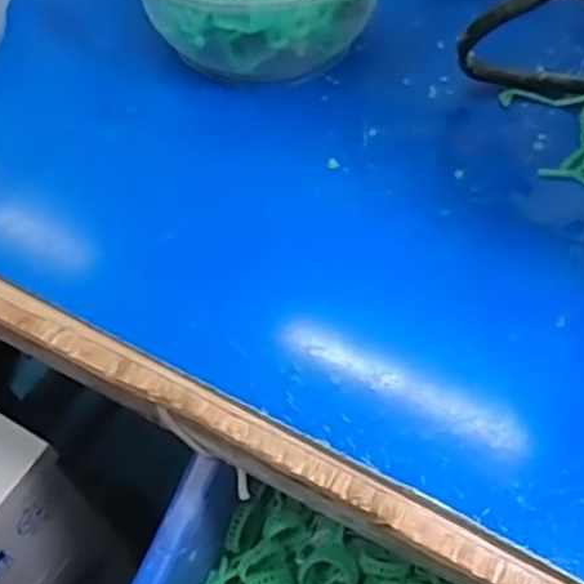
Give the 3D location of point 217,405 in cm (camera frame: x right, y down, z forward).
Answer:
(-2.6, 4.0, 26.1)

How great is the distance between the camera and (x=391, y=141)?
1.064 ft

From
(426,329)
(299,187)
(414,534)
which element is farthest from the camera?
(299,187)

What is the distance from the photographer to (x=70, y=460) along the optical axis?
3.256 feet

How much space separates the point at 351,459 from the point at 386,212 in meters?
0.107

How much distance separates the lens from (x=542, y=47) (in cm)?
35.7

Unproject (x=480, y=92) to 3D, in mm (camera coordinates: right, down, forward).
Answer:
(85, -90, 338)

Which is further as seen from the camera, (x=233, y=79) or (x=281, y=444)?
(x=233, y=79)

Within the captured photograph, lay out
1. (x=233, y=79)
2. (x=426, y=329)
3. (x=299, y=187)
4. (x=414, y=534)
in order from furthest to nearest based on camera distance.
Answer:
1. (x=233, y=79)
2. (x=299, y=187)
3. (x=426, y=329)
4. (x=414, y=534)

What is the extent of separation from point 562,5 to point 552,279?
17.3cm

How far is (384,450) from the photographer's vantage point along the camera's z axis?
245 millimetres

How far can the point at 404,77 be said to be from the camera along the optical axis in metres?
0.346

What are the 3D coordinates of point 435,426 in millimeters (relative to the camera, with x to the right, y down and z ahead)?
(48, 45, 250)

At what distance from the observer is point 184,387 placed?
0.265m

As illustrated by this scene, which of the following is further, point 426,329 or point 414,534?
point 426,329

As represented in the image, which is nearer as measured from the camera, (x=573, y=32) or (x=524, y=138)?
(x=524, y=138)

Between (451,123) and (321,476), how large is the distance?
170mm

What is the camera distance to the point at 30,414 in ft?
3.331

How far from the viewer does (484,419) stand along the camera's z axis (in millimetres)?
251

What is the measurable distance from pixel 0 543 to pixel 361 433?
0.269 metres

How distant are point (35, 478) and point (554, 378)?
0.968 ft

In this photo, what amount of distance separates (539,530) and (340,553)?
0.132m

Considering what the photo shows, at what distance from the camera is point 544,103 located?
0.333 m
